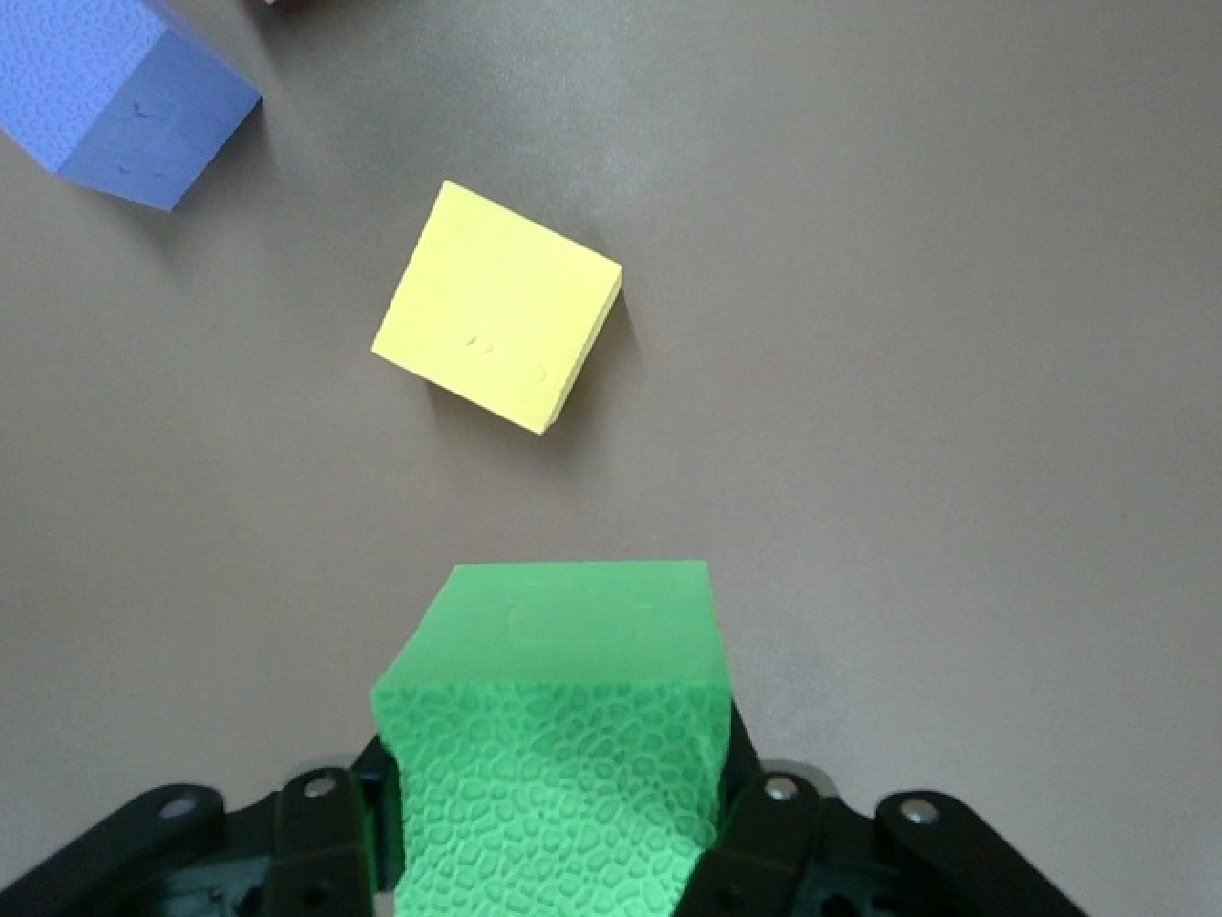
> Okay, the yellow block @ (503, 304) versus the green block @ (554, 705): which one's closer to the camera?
the green block
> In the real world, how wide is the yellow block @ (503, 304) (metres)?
0.063 m
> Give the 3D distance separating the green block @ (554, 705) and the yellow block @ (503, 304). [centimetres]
15.3 cm
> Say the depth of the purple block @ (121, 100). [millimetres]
234 mm
